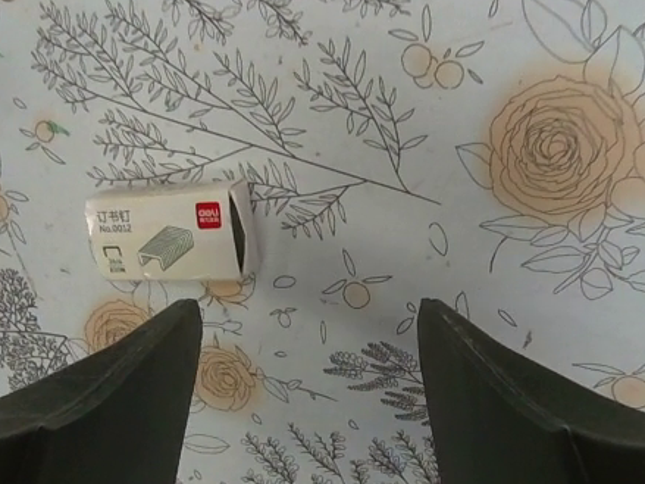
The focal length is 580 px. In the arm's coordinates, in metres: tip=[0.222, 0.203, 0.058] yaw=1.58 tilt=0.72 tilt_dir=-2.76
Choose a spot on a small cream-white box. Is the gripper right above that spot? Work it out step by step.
Small cream-white box: pixel (181, 231)
Spot straight below the gripper: (352, 267)
Error right in the picture ≈ -0.052 m
Error up in the picture ≈ 0.012 m
Picture right, in the arm's axes = (cos(yaw), sin(yaw)) = (cos(1.58), sin(1.58)) = (-0.009, 1.000)
Picture up, in the arm's axes = (-sin(yaw), cos(yaw)) = (-1.000, -0.009)
Move = error right × picture right + error up × picture up = -0.052 × (-0.009, 1.000) + 0.012 × (-1.000, -0.009) = (-0.012, -0.052) m
Target = tip + move = (0.222, 0.203) + (-0.012, -0.052) = (0.210, 0.151) m
Length of the move = √((-0.012)² + (-0.052)²) = 0.053 m
Lined up (within 0.02 m)? 0.053 ≥ 0.02, so no
